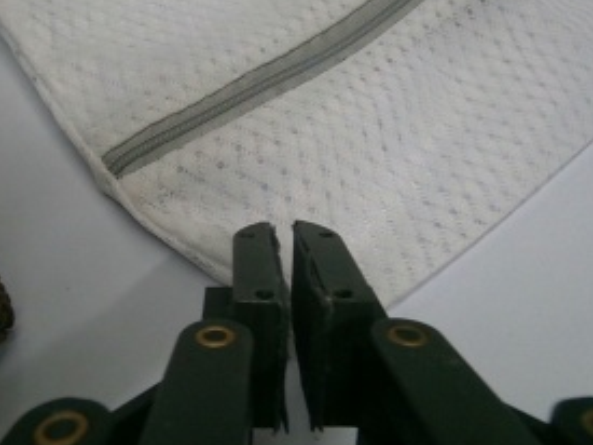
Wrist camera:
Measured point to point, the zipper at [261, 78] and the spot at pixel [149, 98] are 1.4 inches apart.
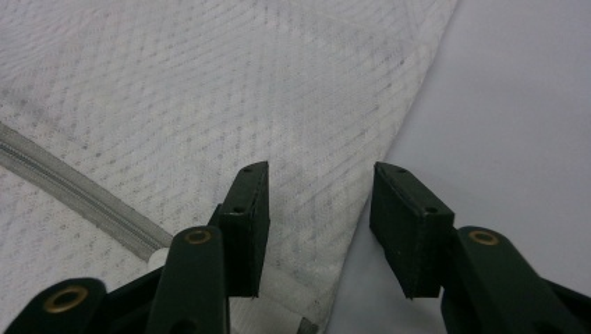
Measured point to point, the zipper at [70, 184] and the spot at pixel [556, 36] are 9.0 inches apart.
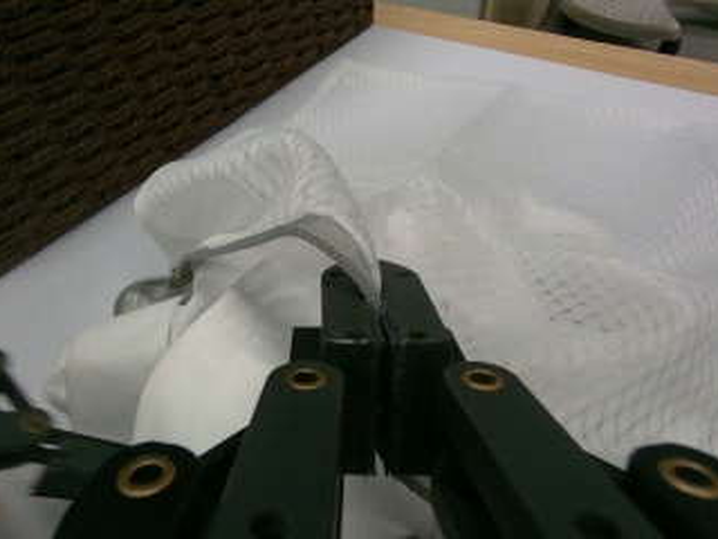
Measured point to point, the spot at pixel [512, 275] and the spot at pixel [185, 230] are 5.9 inches apart.
